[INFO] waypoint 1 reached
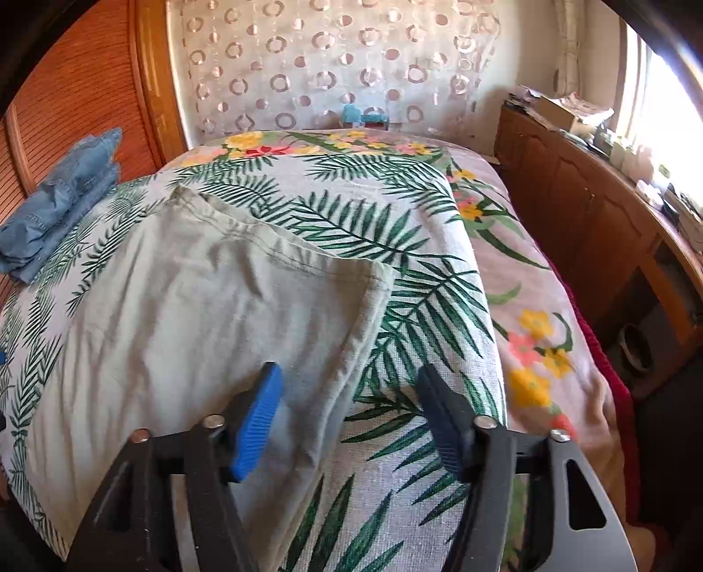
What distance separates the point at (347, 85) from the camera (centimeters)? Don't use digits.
one hundred fifty-seven centimetres
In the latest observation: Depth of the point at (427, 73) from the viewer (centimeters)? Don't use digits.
one hundred forty-two centimetres
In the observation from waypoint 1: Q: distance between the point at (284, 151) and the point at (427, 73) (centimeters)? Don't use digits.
one hundred forty-nine centimetres
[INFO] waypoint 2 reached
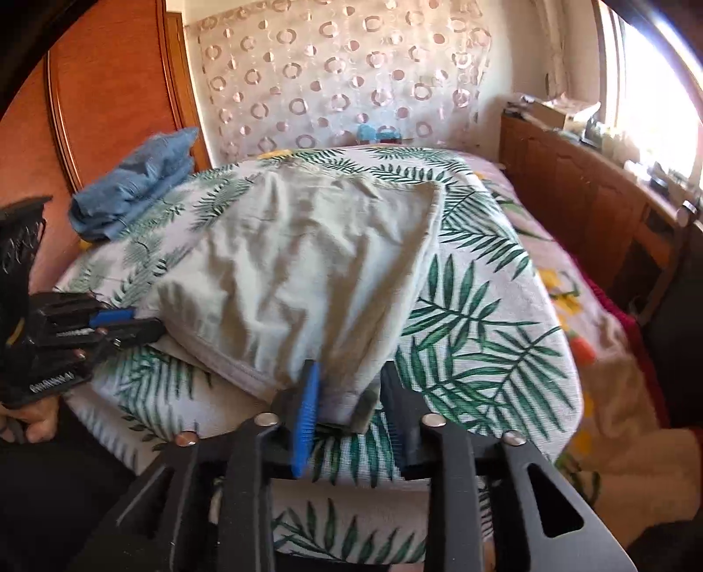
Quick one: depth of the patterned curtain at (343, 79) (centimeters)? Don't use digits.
one hundred sixty-six centimetres
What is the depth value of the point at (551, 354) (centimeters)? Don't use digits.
seventeen centimetres
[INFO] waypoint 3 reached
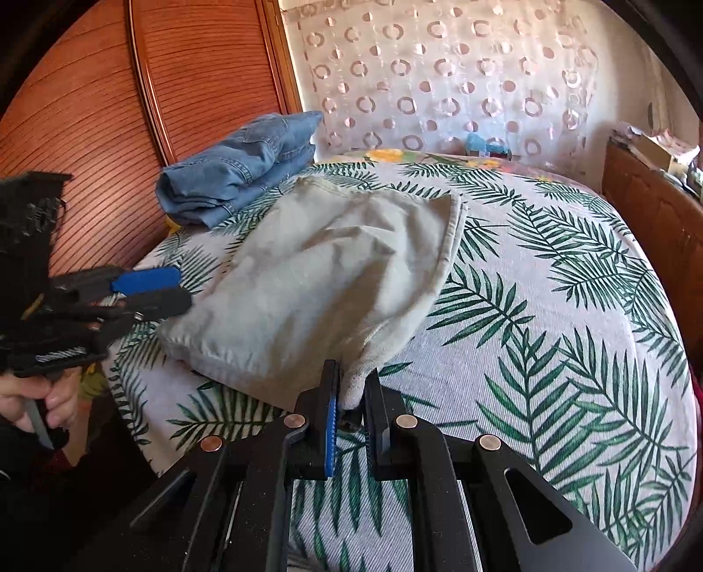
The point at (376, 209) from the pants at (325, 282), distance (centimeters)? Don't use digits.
twelve centimetres
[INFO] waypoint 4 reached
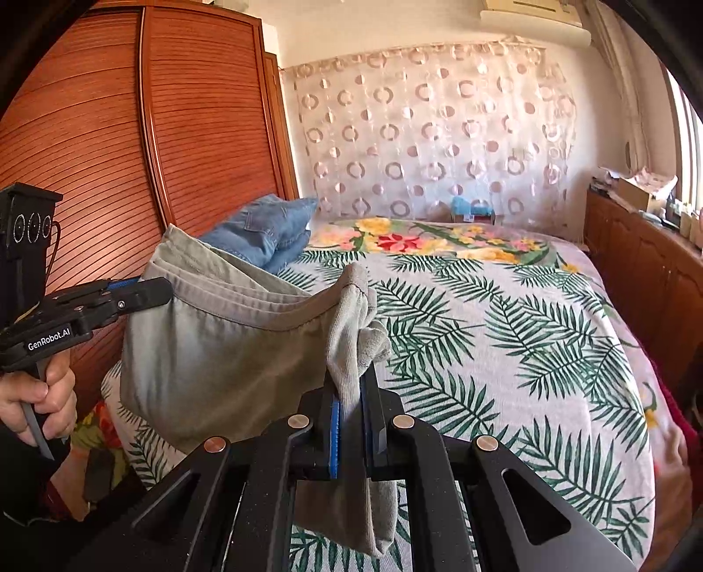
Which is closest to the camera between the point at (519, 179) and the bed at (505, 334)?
the bed at (505, 334)
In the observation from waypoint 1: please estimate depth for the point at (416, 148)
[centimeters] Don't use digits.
ninety-two centimetres
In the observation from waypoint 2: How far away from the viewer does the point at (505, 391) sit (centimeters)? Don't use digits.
sixteen centimetres
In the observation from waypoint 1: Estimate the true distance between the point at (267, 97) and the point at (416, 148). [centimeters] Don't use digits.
one hundred fifty-two centimetres
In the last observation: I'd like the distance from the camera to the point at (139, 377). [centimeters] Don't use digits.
sixteen centimetres
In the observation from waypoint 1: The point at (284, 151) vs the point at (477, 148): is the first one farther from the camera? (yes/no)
no
